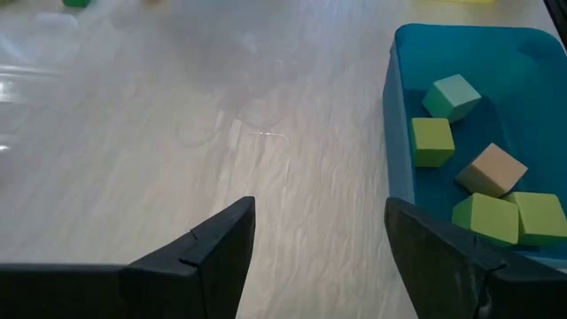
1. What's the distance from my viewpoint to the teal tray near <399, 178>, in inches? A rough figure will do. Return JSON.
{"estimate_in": 8}
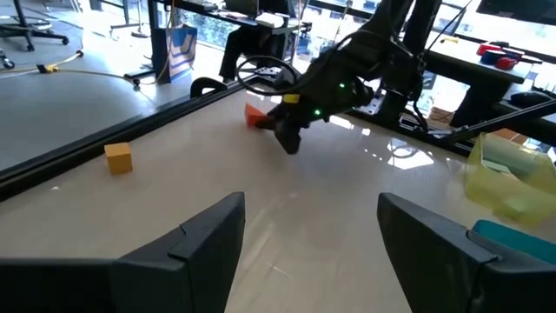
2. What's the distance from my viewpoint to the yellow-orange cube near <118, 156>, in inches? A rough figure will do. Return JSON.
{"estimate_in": 15}
